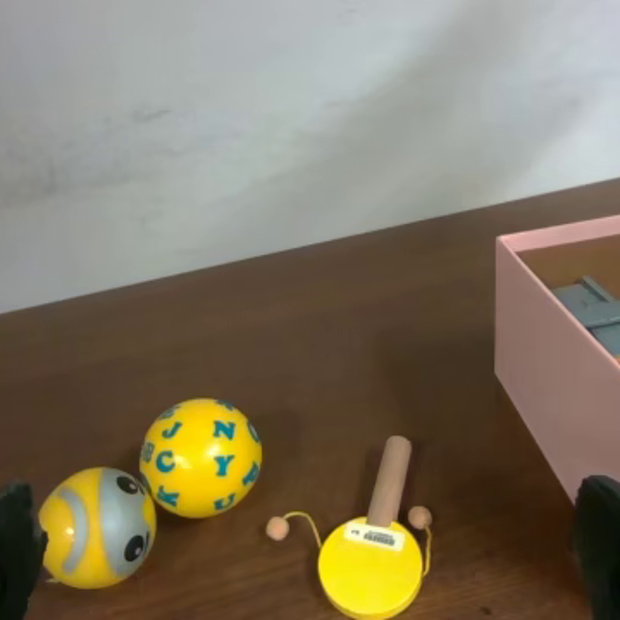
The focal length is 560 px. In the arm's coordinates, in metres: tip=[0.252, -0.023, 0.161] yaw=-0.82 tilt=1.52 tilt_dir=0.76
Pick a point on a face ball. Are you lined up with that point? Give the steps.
Face ball: at (97, 515)
Where the gripper would land if lowered straight down: below the picture
Gap right in the picture ≈ -0.119 m
Gap up in the picture ≈ 0.114 m
Picture right, in the arm's axes = (cos(yaw), sin(yaw)) = (cos(-0.82), sin(-0.82)) = (0.682, -0.731)
Picture up, in the arm's axes = (-sin(yaw), cos(yaw)) = (0.731, 0.682)
Move = gap right × picture right + gap up × picture up = -0.119 × (0.682, -0.731) + 0.114 × (0.731, 0.682) = (0.002, 0.165) m
Goal = tip + move = (0.252, -0.023) + (0.002, 0.165) = (0.254, 0.142) m
Length of the move = √(0.002² + 0.165²) = 0.165 m
Lined up (within 0.02 m)? 0.165 ≥ 0.02, so no
